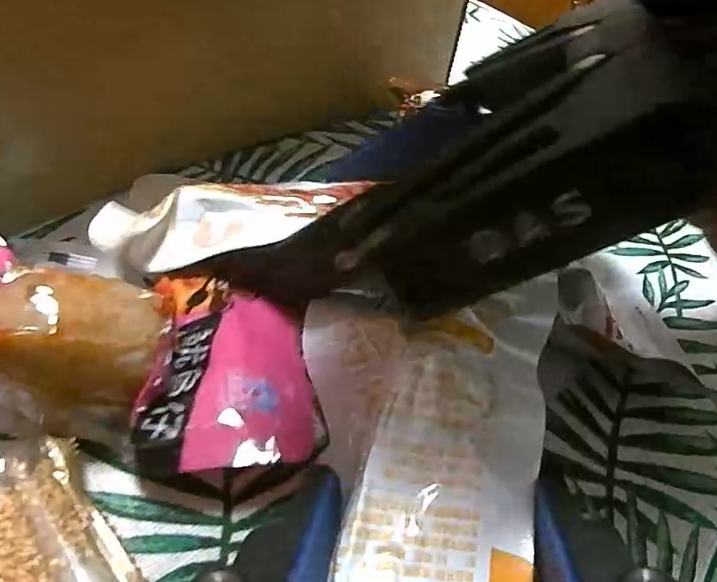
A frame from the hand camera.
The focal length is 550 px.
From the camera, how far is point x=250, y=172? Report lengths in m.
0.22 metres or so.
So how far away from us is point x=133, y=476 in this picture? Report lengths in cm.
Approximately 13 centimetres.
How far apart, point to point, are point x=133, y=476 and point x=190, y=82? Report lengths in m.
About 0.14 metres.
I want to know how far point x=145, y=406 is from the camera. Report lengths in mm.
Close to 133 millimetres.
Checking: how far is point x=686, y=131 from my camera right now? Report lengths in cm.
Close to 7 centimetres.
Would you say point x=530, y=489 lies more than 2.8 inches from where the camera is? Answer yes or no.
yes
